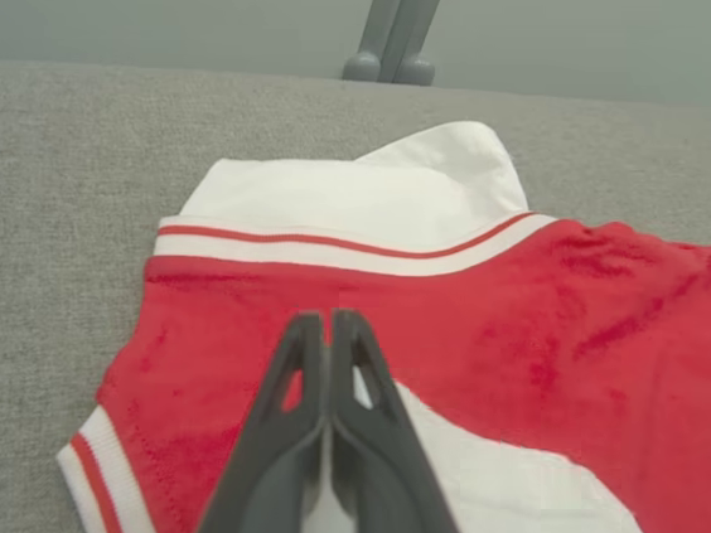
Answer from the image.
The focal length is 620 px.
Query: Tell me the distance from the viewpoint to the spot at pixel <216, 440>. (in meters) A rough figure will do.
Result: 0.16 m
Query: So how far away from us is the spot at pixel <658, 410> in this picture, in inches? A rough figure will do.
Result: 9 in
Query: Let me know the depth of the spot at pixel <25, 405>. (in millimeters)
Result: 160 mm
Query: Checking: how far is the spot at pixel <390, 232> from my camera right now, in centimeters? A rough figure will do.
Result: 23 cm
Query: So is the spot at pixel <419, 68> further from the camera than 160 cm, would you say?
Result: no
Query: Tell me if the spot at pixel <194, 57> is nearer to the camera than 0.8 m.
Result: yes
